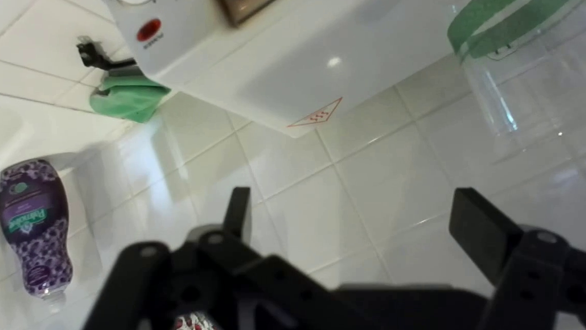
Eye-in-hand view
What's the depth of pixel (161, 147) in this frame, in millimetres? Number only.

611

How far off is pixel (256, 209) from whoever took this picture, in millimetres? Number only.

531

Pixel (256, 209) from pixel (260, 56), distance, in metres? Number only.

0.335

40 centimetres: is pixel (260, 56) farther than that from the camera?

No.

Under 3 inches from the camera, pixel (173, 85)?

No.

